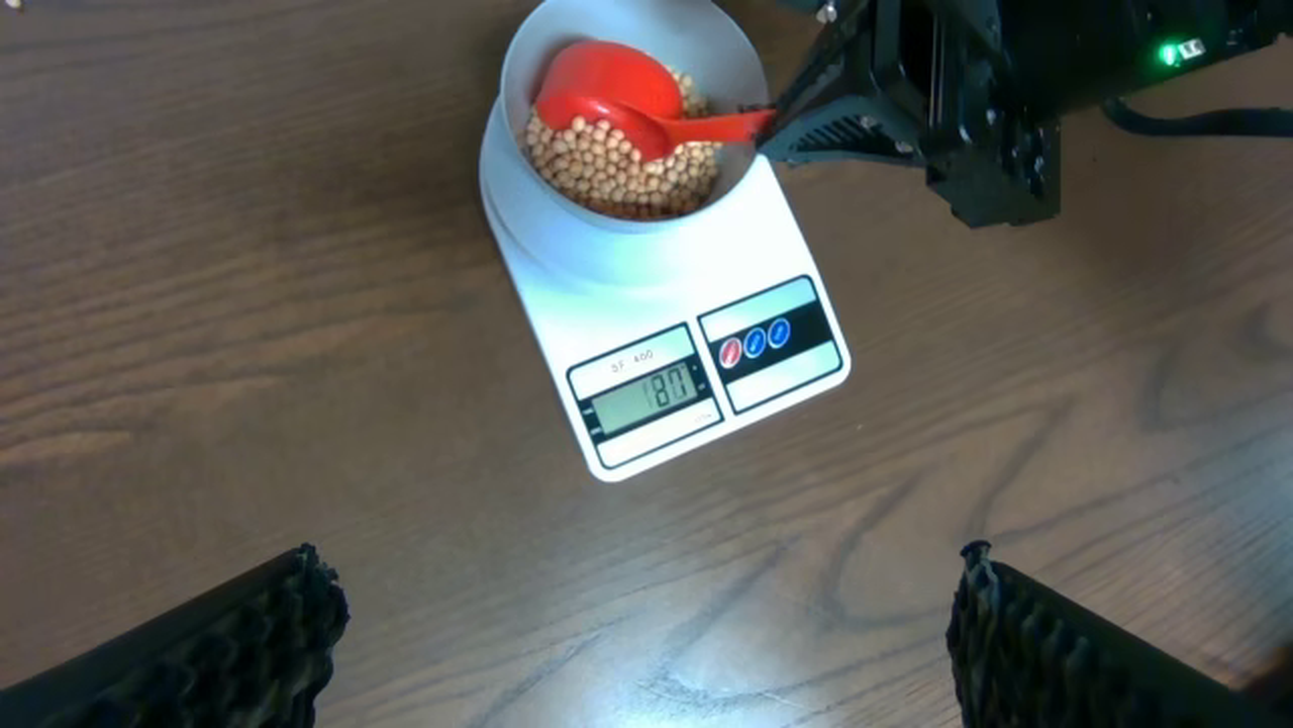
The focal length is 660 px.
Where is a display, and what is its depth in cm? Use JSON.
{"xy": [661, 391], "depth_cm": 33.8}
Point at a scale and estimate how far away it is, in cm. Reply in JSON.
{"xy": [683, 324], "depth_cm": 34.0}
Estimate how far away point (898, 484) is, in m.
0.368
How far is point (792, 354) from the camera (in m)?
0.351
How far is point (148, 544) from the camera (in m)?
0.306
